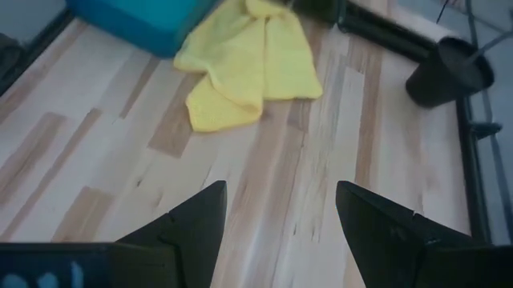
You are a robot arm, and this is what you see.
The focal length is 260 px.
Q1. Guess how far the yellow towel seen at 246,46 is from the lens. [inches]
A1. 17.5 inches

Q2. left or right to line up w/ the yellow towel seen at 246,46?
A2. left

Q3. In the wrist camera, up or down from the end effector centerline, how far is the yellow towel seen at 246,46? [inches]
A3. up 2.3 inches

